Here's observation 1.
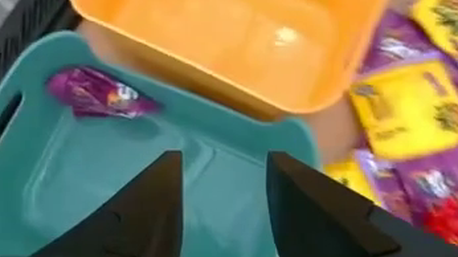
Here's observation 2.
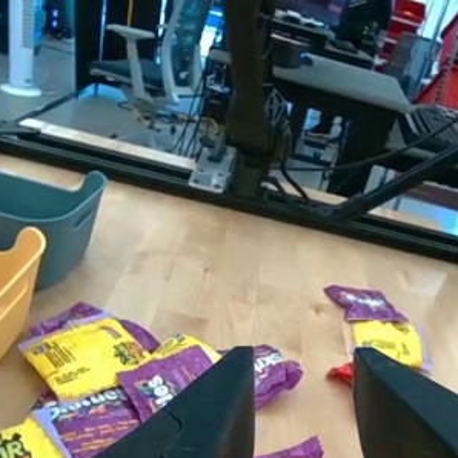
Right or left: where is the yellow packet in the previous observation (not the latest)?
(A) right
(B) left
A
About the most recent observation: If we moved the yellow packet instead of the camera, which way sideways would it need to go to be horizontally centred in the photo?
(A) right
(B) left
A
